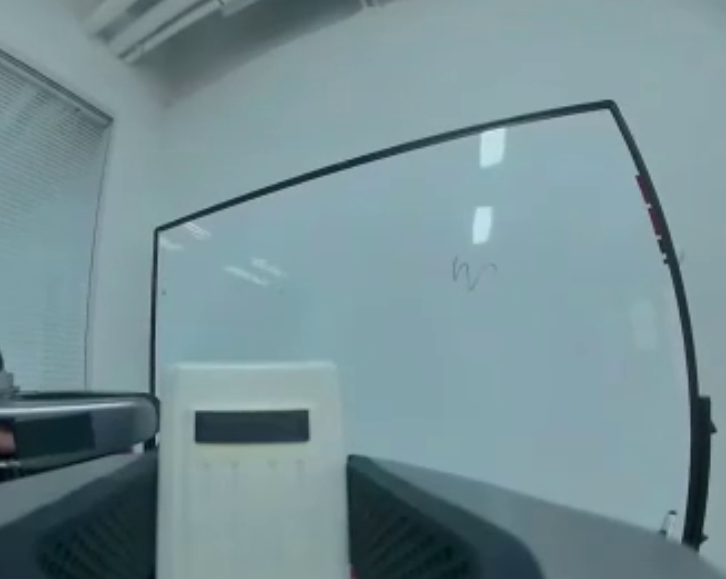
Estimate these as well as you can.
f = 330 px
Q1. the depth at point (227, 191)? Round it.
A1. around 123 cm

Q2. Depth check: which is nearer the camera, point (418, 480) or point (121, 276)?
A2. point (418, 480)

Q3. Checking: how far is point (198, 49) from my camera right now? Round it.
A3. around 148 cm

